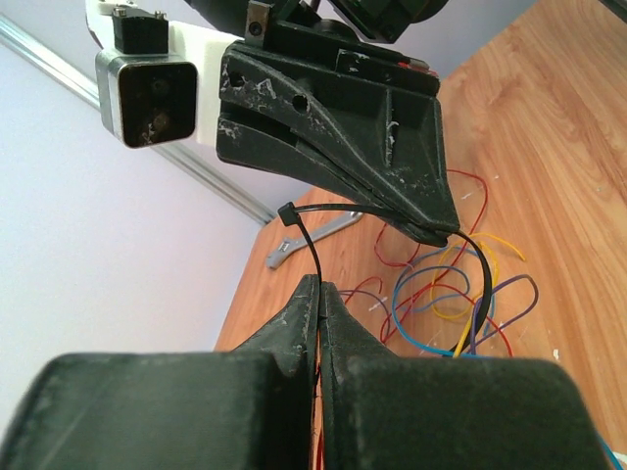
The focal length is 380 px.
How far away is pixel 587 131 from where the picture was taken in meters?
0.31

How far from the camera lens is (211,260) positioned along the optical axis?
2.654 ft

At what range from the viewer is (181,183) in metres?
0.85

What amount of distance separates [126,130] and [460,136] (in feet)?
1.27

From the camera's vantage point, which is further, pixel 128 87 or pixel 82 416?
pixel 128 87

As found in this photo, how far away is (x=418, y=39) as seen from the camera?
2.024 ft

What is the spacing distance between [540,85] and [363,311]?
300mm

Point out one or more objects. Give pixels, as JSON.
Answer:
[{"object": "zip tie", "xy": [287, 213]}]

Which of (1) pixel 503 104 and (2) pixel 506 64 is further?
(2) pixel 506 64

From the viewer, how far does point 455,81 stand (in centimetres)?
55.2

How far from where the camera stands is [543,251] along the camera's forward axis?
280mm

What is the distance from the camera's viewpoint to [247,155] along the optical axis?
0.19 metres

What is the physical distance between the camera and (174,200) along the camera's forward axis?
32.33 inches

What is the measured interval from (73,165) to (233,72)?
2.253 ft

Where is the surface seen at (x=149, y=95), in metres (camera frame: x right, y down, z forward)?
(-0.082, -0.069, 0.182)

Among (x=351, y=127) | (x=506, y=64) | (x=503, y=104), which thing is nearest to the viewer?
(x=351, y=127)

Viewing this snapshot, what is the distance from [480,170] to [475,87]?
170 millimetres

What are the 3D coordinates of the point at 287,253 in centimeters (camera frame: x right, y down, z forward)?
(-5.5, 2.5, 66.3)
